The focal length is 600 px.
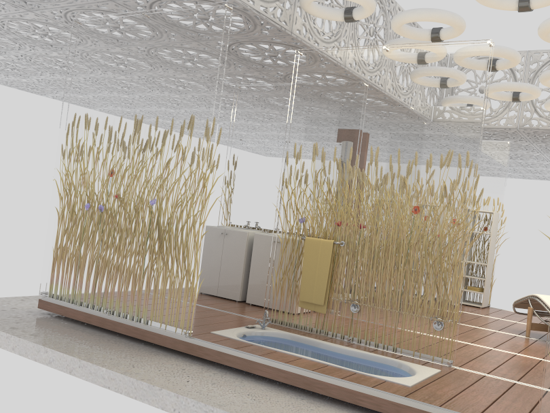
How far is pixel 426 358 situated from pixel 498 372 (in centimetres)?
56

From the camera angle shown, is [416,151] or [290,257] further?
[290,257]

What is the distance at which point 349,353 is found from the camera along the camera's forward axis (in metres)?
4.94

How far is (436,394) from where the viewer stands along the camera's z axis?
3921 mm

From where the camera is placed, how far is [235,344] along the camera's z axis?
15.1 feet

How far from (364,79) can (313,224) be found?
137 centimetres

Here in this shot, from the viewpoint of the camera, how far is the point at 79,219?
17.6 feet

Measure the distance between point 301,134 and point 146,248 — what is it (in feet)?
5.97

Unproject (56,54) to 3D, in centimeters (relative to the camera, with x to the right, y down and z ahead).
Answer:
(-294, -204, 806)

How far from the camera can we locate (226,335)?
4.84m

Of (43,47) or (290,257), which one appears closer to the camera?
(290,257)

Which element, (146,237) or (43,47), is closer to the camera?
(146,237)

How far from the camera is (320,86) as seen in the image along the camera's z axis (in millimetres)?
5596

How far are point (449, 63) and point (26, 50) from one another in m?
5.74

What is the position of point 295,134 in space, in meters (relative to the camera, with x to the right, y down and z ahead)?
(0.19, -0.68, 5.70)

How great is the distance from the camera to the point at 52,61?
8530 millimetres

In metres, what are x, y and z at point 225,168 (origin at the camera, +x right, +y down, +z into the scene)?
(-0.63, -0.48, 7.66)

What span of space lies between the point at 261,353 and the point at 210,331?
69cm

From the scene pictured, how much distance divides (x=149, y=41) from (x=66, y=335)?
253 cm

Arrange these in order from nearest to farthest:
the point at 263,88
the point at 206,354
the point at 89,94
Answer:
the point at 206,354 < the point at 89,94 < the point at 263,88

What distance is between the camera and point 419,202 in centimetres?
501

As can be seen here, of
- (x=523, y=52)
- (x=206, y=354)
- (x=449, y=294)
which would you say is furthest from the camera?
(x=523, y=52)

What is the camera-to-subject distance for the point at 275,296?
5675 mm
